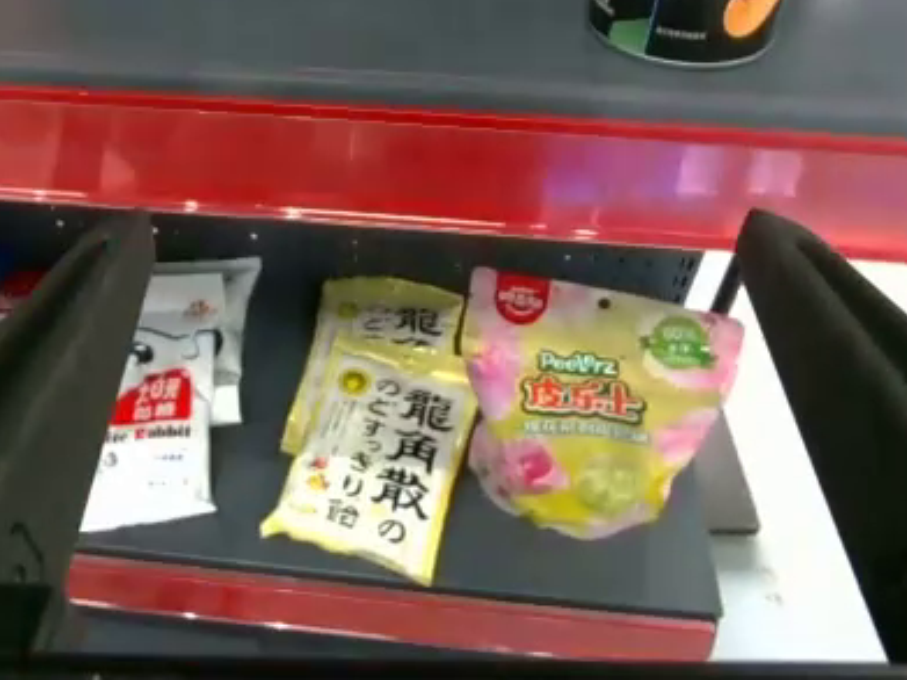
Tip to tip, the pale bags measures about 18.0 cm.
